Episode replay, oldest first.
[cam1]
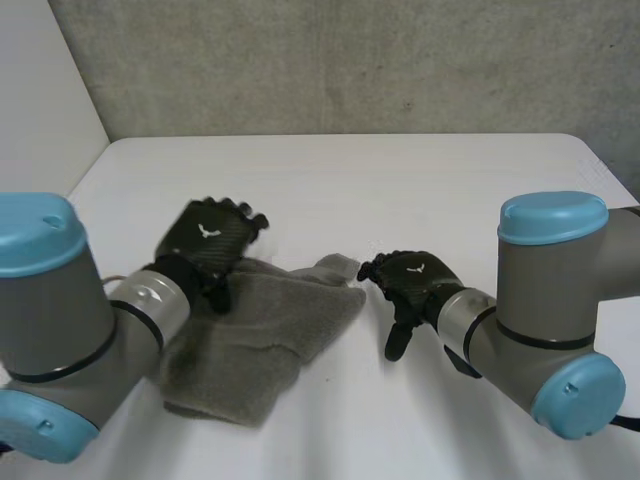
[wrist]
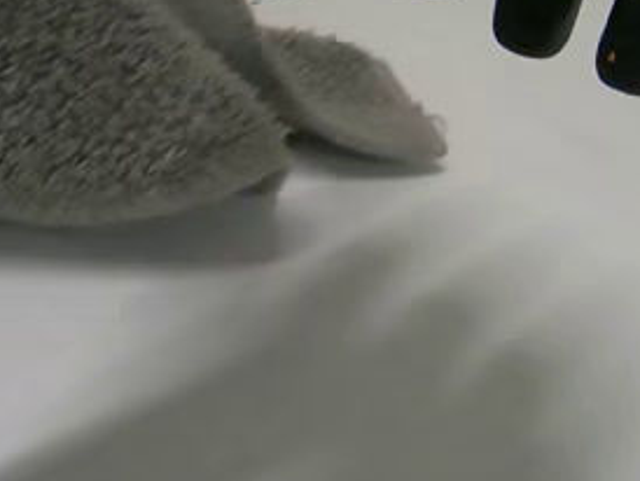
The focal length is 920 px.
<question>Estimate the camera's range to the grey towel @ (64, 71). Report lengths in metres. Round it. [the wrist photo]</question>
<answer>0.20</answer>
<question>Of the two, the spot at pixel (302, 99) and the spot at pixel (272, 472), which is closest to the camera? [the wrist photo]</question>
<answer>spot at pixel (272, 472)</answer>
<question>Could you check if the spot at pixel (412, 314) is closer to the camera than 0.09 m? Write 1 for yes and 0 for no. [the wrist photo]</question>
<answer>0</answer>
